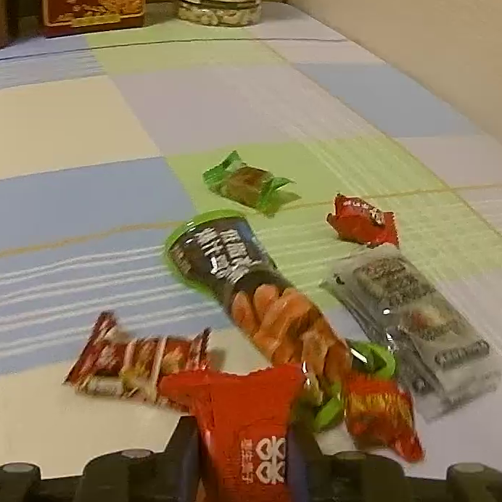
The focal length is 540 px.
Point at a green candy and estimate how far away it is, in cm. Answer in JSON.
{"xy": [250, 180], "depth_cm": 29.4}
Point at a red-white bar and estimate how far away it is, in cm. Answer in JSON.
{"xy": [136, 360], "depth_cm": 20.1}
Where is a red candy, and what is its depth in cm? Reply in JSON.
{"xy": [362, 218], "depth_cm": 27.6}
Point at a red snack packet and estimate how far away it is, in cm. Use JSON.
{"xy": [242, 402], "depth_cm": 15.0}
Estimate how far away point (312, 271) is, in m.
0.265
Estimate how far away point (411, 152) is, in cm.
37.7
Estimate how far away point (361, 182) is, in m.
0.335
